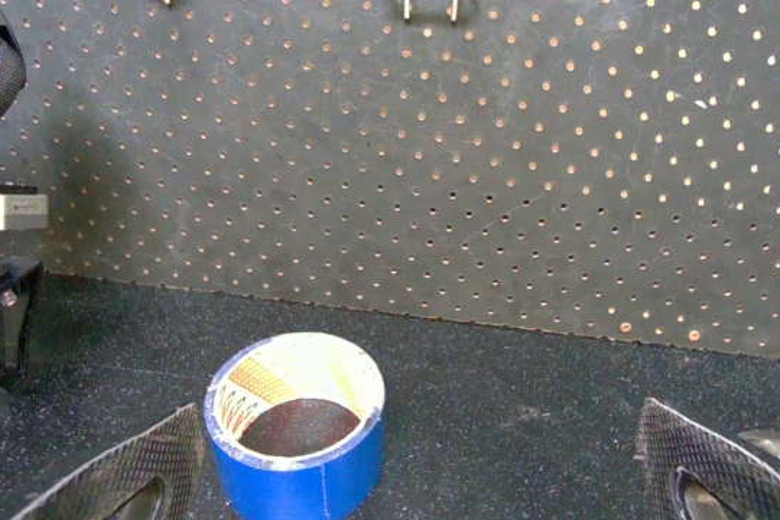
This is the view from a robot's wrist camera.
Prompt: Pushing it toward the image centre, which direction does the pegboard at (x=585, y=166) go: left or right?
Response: left

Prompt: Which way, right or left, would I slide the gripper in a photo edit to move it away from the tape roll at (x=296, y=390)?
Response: right

